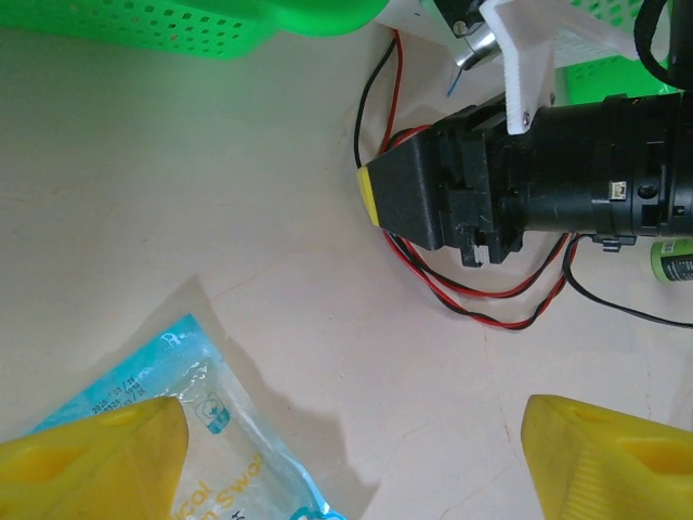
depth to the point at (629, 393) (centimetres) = 44.1
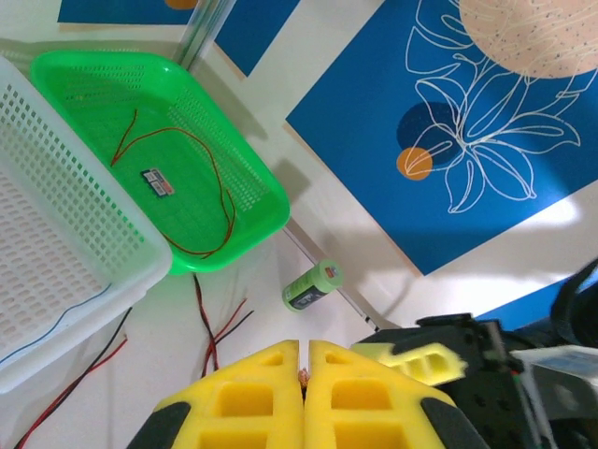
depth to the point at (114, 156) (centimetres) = 57.3
